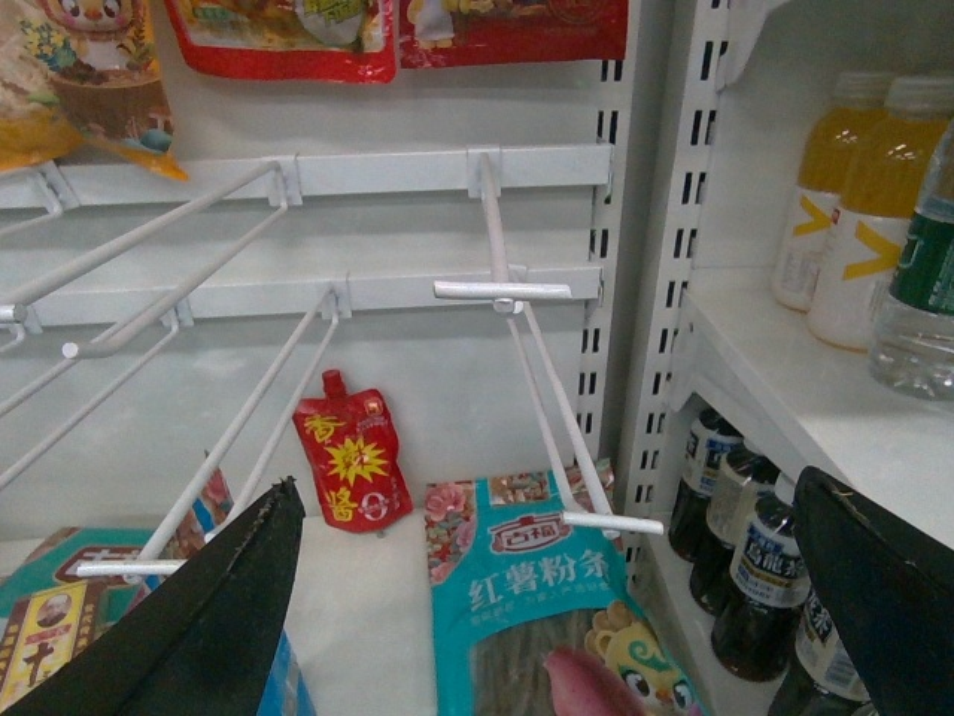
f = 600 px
Q1. What distance separates the small red pouch at 354,454 from the camera? A rough figure will do. Tell me briefly.
A1. Along the camera's viewing axis, the small red pouch at 354,454 is 59 centimeters out.

Q2. Determine the physical width of the small red pouch at 354,454. A rough figure will do. Tell me briefly.
A2. The real-world width of the small red pouch at 354,454 is close to 9 centimeters.

Q3. Distance between the teal packet at 537,597 and the small red pouch at 354,454 please
A rough figure will do. Tell me briefly.
A3. From the teal packet at 537,597 to the small red pouch at 354,454 it is 23 centimeters.

